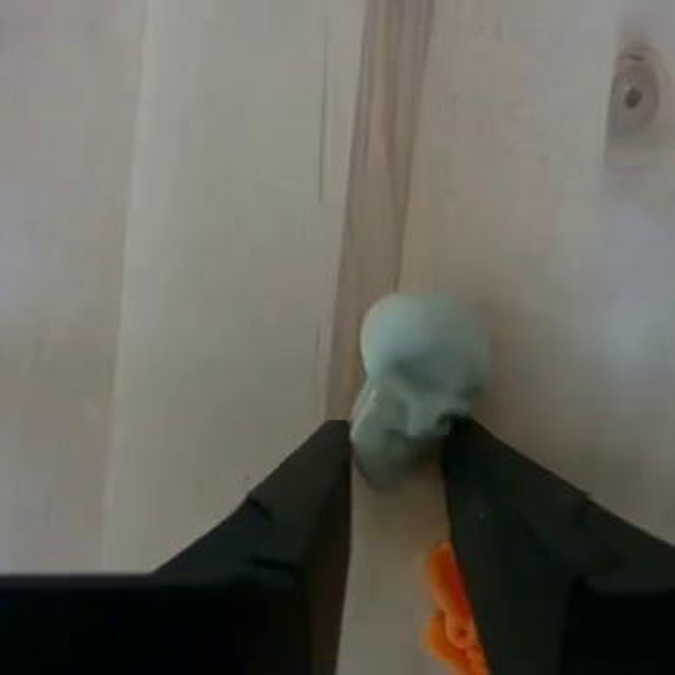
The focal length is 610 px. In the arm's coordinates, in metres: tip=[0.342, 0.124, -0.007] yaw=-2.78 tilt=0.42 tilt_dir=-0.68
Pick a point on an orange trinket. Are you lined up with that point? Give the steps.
Orange trinket: pixel (443, 610)
Spot straight below the gripper: (400, 448)
Error right in the picture ≈ 0.007 m
Error up in the picture ≈ -0.029 m
Picture right, in the arm's axes = (cos(yaw), sin(yaw)) = (cos(-2.78), sin(-2.78)) = (-0.935, -0.354)
Picture up, in the arm's axes = (-sin(yaw), cos(yaw)) = (0.354, -0.935)
Move = error right * picture right + error up * picture up = 0.007 * (-0.935, -0.354) + (-0.029) * (0.354, -0.935) = (-0.017, 0.025) m
Target = tip + move = (0.342, 0.124) + (-0.017, 0.025) = (0.325, 0.149) m
Length of the move = sqrt((-0.017)^2 + 0.025^2) = 0.030 m
Lined up (within 0.02 m)? 0.030 >= 0.02, so no
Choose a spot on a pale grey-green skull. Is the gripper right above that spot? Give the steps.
Pale grey-green skull: pixel (409, 375)
Spot straight below the gripper: (400, 448)
Error right in the picture ≈ 0.003 m
Error up in the picture ≈ 0.013 m
Picture right, in the arm's axes = (cos(yaw), sin(yaw)) = (cos(-2.78), sin(-2.78)) = (-0.935, -0.354)
Picture up, in the arm's axes = (-sin(yaw), cos(yaw)) = (0.354, -0.935)
Move = error right * picture right + error up * picture up = 0.003 * (-0.935, -0.354) + 0.013 * (0.354, -0.935) = (0.002, -0.013) m
Target = tip + move = (0.342, 0.124) + (0.002, -0.013) = (0.344, 0.111) m
Length of the move = sqrt(0.002^2 + (-0.013)^2) = 0.013 m
Lined up (within 0.02 m)? 0.013 < 0.02, so yes
